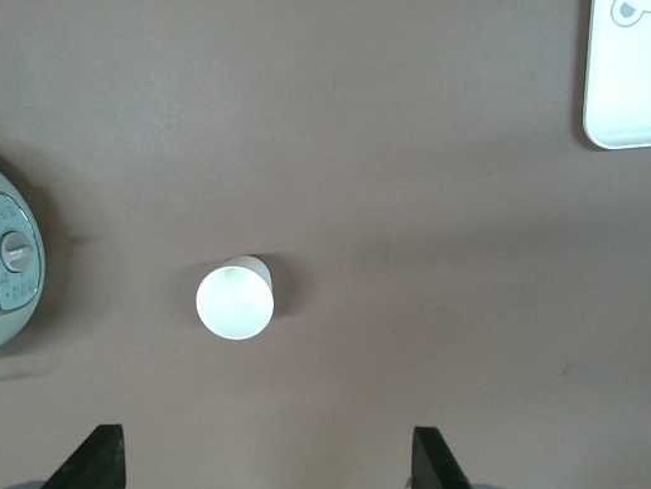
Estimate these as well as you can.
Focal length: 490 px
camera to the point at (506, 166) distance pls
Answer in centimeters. 53.5 centimeters
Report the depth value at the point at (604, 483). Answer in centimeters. 62.8 centimeters
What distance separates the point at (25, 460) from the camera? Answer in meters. 0.607 meters
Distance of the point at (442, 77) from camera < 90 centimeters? Yes
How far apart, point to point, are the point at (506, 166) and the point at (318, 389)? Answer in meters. 0.334 meters
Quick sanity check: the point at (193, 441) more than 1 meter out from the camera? No
